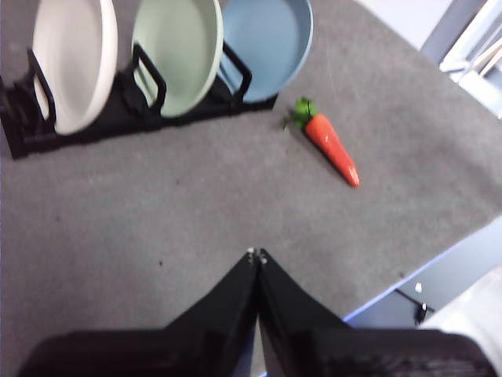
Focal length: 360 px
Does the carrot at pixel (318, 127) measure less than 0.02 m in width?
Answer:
no
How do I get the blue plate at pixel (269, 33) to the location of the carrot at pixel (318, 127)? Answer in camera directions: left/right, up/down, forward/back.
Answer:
right by 0.081 m, down by 0.151 m, forward by 0.010 m
